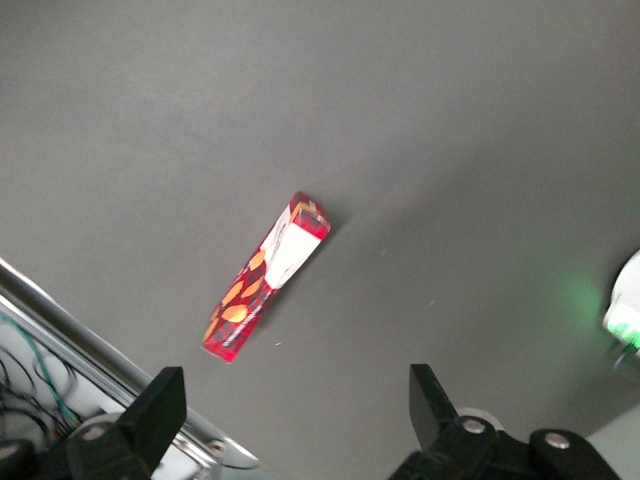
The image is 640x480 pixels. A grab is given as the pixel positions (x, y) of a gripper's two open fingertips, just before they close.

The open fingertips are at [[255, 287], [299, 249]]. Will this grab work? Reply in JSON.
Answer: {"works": false, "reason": "too_narrow"}

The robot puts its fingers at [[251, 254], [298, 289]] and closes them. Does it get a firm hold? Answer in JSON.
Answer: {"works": true}

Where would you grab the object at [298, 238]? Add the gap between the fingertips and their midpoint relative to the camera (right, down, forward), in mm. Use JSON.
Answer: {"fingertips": [[252, 252], [302, 284]], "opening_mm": 73, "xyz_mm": [-55, 28, 467]}

